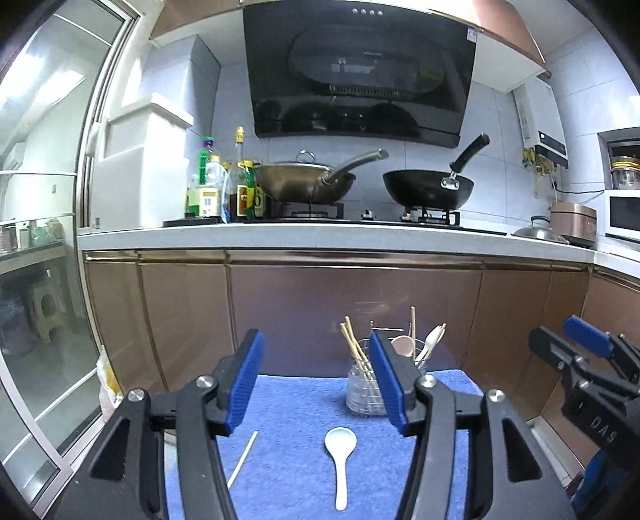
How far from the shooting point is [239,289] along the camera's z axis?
48.0cm

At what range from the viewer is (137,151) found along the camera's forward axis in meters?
0.425

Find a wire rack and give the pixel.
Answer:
(366,390)

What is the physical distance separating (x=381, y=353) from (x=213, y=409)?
70 millimetres

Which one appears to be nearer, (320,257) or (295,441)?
(295,441)

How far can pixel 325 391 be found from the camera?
18.39 inches

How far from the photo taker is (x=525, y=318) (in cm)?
47.7

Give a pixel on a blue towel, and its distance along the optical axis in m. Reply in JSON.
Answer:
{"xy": [296, 400], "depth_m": 0.438}

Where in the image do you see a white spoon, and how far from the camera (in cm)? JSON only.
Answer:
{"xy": [339, 460], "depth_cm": 28.3}

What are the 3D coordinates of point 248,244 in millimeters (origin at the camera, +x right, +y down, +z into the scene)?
(-130, -48, 454)

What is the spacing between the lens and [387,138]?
903 millimetres

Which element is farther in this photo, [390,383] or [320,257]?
[320,257]

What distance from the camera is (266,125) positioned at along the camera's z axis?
0.846 metres

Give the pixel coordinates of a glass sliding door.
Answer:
(44,240)

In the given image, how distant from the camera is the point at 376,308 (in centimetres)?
47.8

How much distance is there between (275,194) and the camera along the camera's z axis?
692mm

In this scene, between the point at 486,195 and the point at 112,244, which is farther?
the point at 486,195

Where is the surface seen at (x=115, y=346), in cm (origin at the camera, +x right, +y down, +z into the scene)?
(-61.8, 23.8, 53.8)

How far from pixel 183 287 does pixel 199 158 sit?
1.250 feet

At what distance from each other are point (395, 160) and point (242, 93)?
757 millimetres

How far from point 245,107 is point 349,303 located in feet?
3.199
